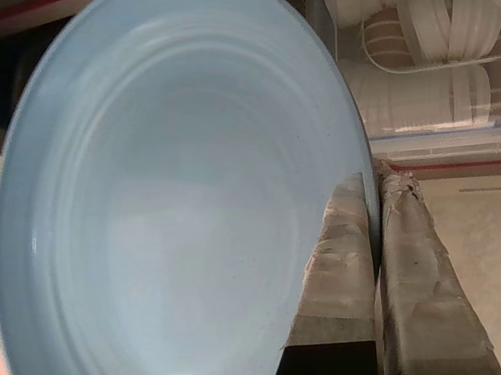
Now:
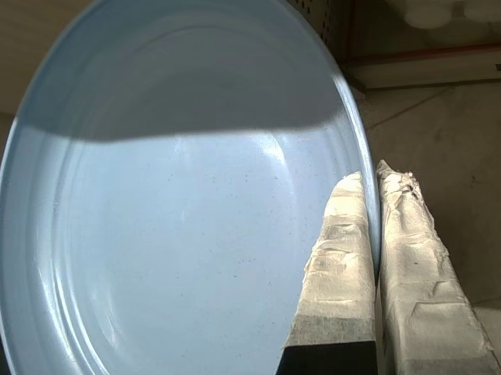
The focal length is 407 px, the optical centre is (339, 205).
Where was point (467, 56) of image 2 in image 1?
[431, 180]
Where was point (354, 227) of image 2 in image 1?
moved
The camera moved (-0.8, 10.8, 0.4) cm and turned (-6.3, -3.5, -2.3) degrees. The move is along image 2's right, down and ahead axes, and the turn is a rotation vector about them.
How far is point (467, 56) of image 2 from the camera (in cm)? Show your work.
In image 1: (431, 180)
Lens distortion: small
Corrected for the turn = (431, 180) rotated by (6.3, 3.5, 2.3) degrees = (461, 138)
Disparity in y = 138 − 56 = 82 px
Pixels from centre = 138 − 205 = -67 px
Depth = (focal length × move down − pixels from centre × move ahead) ÷ disparity = (407 × 10.8 − (-67) × 0.4) ÷ 82 = (4395.6 − (-26.8)) ÷ 82 = 4422.4 ÷ 82 = 53.9 cm
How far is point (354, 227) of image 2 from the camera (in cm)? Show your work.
In image 1: it moved, so can't triangulate
Depth ≈ 10.9 cm
